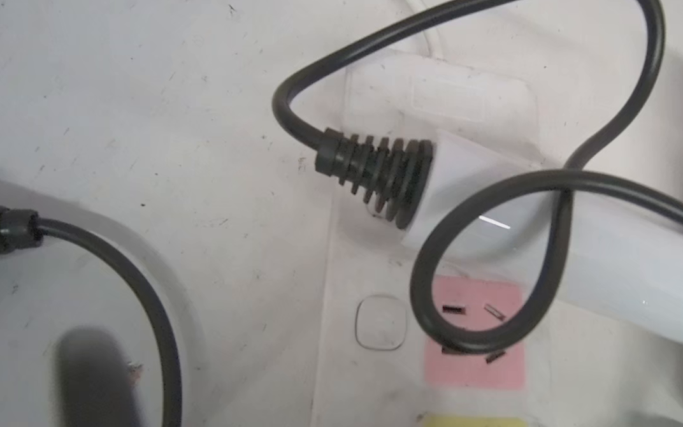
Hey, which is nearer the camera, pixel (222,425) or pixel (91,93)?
Between pixel (222,425) and pixel (91,93), the one more in the foreground is pixel (222,425).
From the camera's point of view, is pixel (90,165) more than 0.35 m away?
No
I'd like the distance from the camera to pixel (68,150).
From where the picture was taken, pixel (68,150) is about 0.175 m away.
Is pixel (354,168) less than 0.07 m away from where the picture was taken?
No
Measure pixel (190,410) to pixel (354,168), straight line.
Going straight from pixel (190,410) to pixel (354,168) covers 0.091 m.
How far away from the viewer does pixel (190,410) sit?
From the look of it, pixel (190,410) is 0.142 m from the camera.
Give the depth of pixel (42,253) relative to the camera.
Pixel (42,253) appears at a camera distance of 0.159 m.
